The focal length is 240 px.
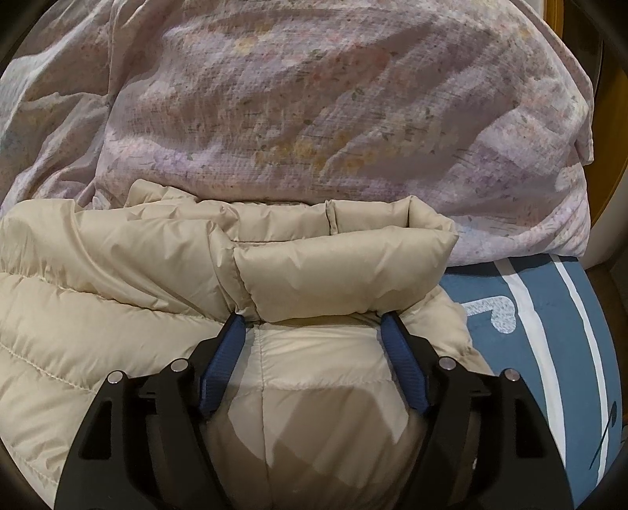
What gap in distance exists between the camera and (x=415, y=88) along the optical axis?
8.8 cm

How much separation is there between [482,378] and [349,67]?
13.9 cm

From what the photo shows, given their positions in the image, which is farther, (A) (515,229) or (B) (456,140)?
(A) (515,229)

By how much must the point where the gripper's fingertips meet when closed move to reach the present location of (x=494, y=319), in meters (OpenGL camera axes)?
(0.133, -0.011, -0.008)

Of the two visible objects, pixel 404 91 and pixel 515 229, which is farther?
pixel 515 229

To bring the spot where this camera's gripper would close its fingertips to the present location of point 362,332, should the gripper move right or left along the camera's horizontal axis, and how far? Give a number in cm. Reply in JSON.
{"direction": "right", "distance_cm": 2.2}

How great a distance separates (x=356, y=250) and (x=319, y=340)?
44mm

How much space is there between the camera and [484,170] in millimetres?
112

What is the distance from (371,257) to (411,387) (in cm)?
5.1

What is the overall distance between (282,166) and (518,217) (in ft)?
0.557

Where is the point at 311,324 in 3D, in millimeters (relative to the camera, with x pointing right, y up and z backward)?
(-1, -33, -111)

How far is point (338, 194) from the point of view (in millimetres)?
134

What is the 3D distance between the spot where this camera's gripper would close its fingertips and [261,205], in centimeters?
7.2

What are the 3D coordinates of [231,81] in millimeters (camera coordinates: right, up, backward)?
(-40, 85, -91)

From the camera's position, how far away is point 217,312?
0.106 m

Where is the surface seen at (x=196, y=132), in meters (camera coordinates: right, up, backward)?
(-0.066, 0.069, -0.112)

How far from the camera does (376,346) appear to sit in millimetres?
100

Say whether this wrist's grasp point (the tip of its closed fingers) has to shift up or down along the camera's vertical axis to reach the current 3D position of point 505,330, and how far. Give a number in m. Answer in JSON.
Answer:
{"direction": "down", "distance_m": 0.020}

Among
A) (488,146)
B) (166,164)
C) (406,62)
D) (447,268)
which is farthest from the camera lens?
(447,268)

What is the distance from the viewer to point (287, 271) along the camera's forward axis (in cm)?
9.1

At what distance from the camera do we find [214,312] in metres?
0.106

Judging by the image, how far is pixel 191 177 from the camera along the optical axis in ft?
0.409

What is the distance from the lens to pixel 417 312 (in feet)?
0.362

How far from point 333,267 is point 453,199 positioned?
98mm

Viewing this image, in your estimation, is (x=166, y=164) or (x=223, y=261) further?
(x=166, y=164)

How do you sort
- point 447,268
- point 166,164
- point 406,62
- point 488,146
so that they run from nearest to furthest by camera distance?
point 406,62 < point 488,146 < point 166,164 < point 447,268

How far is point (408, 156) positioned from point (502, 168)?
2.50 inches
